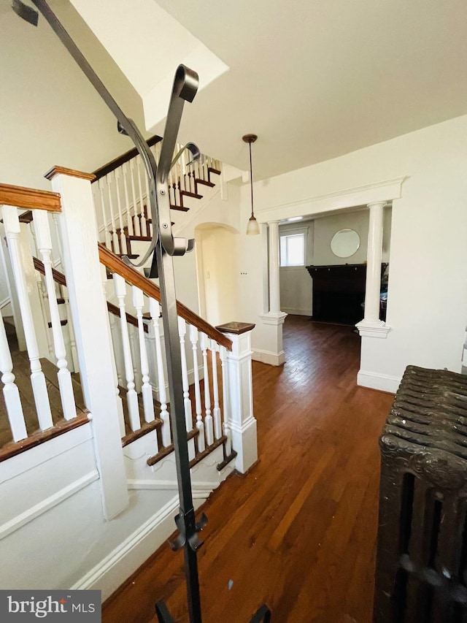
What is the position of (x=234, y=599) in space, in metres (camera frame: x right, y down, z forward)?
(0.00, 1.27, 1.10)

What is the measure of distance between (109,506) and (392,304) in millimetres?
2858

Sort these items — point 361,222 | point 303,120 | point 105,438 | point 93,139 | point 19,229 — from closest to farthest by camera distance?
point 19,229, point 105,438, point 303,120, point 93,139, point 361,222

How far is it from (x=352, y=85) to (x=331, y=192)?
1.23 meters

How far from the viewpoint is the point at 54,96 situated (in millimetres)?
2762

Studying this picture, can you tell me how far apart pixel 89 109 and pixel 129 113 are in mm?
515

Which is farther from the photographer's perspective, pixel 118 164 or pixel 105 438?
pixel 118 164

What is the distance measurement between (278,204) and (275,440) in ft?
9.05

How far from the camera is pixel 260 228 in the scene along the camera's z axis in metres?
3.51

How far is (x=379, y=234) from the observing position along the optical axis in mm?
2674

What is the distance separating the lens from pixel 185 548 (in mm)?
699

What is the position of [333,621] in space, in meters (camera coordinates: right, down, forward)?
(0.41, 1.26, 1.02)

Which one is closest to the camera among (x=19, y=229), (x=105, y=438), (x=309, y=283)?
(x=19, y=229)

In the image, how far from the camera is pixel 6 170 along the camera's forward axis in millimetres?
2510

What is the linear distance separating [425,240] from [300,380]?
1.97 m

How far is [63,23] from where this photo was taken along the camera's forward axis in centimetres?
267

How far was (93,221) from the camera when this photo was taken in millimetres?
1006

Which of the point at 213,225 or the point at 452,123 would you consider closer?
the point at 452,123

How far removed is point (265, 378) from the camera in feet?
10.6

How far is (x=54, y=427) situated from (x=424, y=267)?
3041mm

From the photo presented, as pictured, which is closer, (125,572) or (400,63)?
(125,572)

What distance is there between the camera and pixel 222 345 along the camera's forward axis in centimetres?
157

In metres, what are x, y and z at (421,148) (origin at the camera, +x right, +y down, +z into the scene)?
(1.72, -1.49, 2.30)
